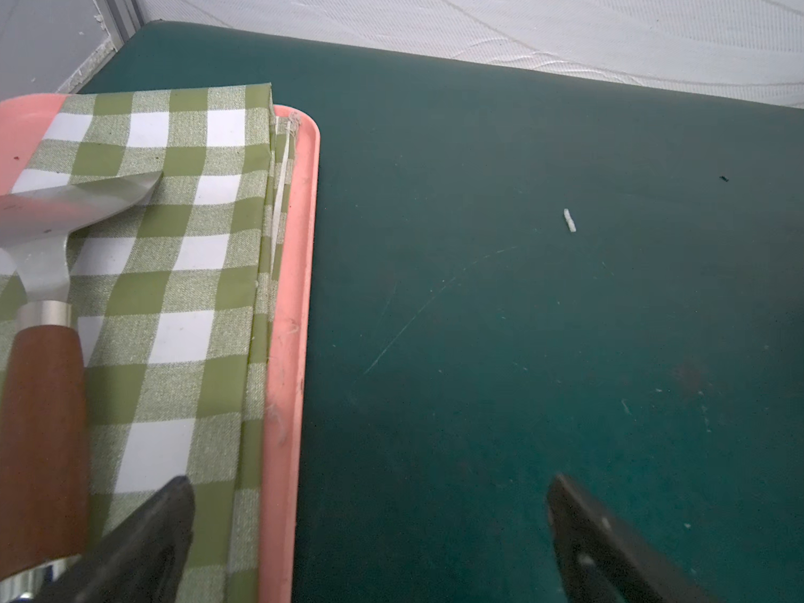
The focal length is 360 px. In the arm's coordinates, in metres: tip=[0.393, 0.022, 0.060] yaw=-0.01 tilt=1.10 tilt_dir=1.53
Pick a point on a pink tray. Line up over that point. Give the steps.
Pink tray: at (303, 265)
Spot straight below the gripper: (364, 524)
Error right in the picture ≈ -0.033 m
Error up in the picture ≈ 0.107 m
Picture right, in the arm's axes = (cos(yaw), sin(yaw)) = (cos(-0.01), sin(-0.01)) = (1.000, -0.010)
Picture up, in the arm's axes = (-sin(yaw), cos(yaw)) = (0.010, 1.000)
Move = error right · picture right + error up · picture up = -0.033 · (1.000, -0.010) + 0.107 · (0.010, 1.000) = (-0.032, 0.107) m
Goal = tip + move = (0.393, 0.022) + (-0.032, 0.107) = (0.361, 0.129) m
Length of the move = √((-0.032)² + 0.107²) = 0.112 m
Lined up before moving (within 0.02 m)? 0.112 ≥ 0.02, so no
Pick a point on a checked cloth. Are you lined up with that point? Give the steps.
Checked cloth: at (175, 265)
Spot straight below the gripper: (364, 524)
Error right in the picture ≈ -0.094 m
Error up in the picture ≈ 0.100 m
Picture right, in the arm's axes = (cos(yaw), sin(yaw)) = (cos(-0.01), sin(-0.01)) = (1.000, -0.010)
Picture up, in the arm's axes = (-sin(yaw), cos(yaw)) = (0.010, 1.000)
Move = error right · picture right + error up · picture up = -0.094 · (1.000, -0.010) + 0.100 · (0.010, 1.000) = (-0.093, 0.101) m
Goal = tip + move = (0.393, 0.022) + (-0.093, 0.101) = (0.300, 0.123) m
Length of the move = √((-0.093)² + 0.101²) = 0.137 m
Lined up (within 0.02 m)? 0.137 ≥ 0.02, so no
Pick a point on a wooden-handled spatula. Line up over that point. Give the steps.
Wooden-handled spatula: at (42, 431)
Spot straight below the gripper: (364, 524)
Error right in the picture ≈ -0.112 m
Error up in the picture ≈ 0.023 m
Picture right, in the arm's axes = (cos(yaw), sin(yaw)) = (cos(-0.01), sin(-0.01)) = (1.000, -0.010)
Picture up, in the arm's axes = (-sin(yaw), cos(yaw)) = (0.010, 1.000)
Move = error right · picture right + error up · picture up = -0.112 · (1.000, -0.010) + 0.023 · (0.010, 1.000) = (-0.112, 0.024) m
Goal = tip + move = (0.393, 0.022) + (-0.112, 0.024) = (0.281, 0.046) m
Length of the move = √((-0.112)² + 0.024²) = 0.115 m
Lined up before moving (within 0.02 m)? 0.115 ≥ 0.02, so no
